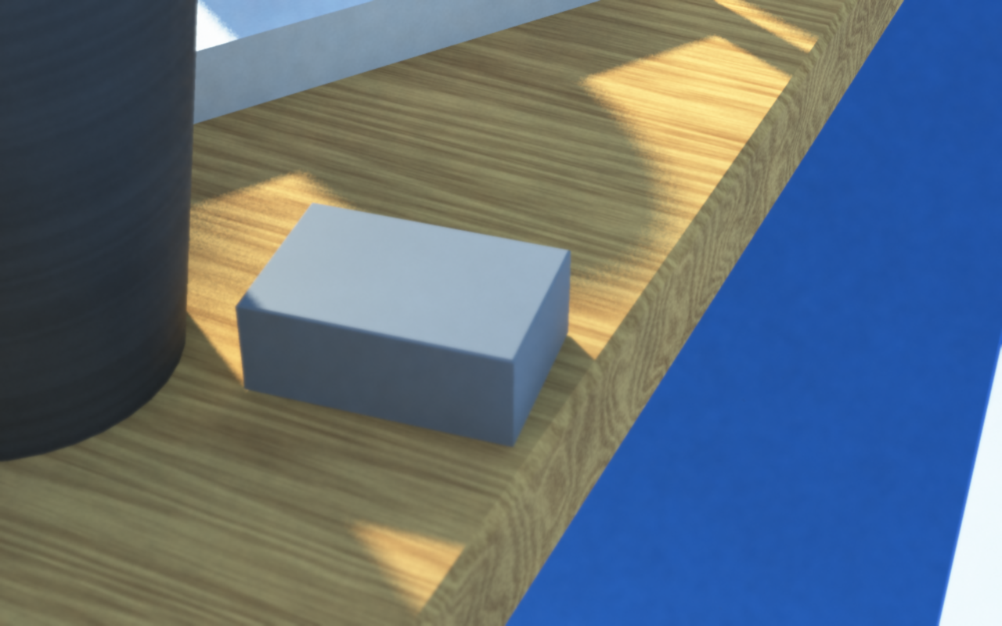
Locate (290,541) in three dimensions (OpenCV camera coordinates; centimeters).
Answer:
(-3.4, 3.7, 28.0)

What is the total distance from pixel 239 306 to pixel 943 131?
2.232 ft

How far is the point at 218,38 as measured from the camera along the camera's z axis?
1.238 ft

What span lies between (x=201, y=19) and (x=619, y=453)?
31.16 inches

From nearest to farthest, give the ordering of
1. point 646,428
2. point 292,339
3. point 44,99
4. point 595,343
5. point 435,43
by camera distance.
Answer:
point 44,99, point 292,339, point 595,343, point 435,43, point 646,428

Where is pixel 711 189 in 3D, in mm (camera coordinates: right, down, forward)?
(43, -25, 362)

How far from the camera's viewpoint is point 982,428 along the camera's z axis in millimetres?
1025

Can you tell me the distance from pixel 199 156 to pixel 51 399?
0.315 feet

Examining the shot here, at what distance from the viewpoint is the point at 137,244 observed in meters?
0.282

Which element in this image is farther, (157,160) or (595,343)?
(595,343)

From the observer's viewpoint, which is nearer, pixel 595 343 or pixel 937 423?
pixel 595 343

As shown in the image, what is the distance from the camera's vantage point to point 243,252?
0.344 metres

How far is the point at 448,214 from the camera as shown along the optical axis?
1.163ft

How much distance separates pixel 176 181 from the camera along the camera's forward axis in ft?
0.943

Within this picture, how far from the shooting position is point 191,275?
338 millimetres

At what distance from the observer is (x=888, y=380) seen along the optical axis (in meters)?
1.018

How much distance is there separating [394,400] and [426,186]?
7.5cm

